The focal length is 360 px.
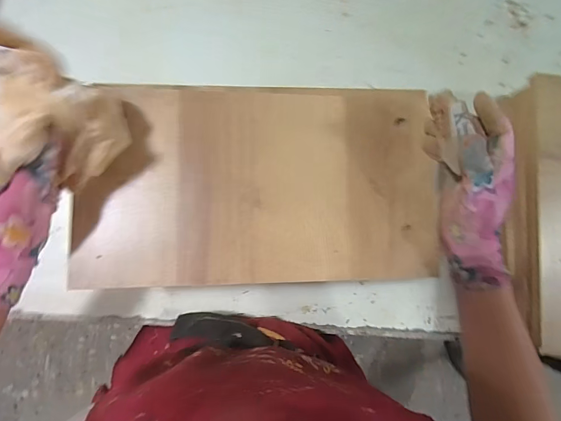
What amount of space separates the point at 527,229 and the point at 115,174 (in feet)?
1.676

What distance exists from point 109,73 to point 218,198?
311mm

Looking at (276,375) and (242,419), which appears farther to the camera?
(276,375)

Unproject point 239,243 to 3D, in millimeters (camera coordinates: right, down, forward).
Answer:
(-39, 32, 349)

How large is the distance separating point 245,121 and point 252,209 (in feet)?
0.288

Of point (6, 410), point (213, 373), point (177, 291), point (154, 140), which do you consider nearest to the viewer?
point (213, 373)

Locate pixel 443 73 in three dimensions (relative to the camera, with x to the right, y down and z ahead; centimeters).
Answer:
(26.3, -21.9, 57.1)

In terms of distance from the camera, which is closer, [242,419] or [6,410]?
[242,419]

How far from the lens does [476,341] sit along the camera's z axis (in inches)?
13.95

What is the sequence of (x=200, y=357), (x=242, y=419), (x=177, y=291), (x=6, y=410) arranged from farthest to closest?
(x=6, y=410)
(x=177, y=291)
(x=200, y=357)
(x=242, y=419)

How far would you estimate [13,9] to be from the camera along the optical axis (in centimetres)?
48.1

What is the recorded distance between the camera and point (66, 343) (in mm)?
1275

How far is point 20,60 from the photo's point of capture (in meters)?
0.256

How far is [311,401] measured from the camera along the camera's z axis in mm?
237

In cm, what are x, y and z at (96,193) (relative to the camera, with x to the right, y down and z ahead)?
(-16.9, -1.5, 33.3)

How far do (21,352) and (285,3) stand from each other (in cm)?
139.1

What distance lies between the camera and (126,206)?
33.9 cm

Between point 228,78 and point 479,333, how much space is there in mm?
466

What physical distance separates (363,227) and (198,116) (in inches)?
7.75

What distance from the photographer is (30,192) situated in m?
0.268

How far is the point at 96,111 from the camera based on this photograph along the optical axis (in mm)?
286

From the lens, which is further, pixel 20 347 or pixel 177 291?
pixel 20 347

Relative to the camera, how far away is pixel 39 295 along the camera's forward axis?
1.496ft
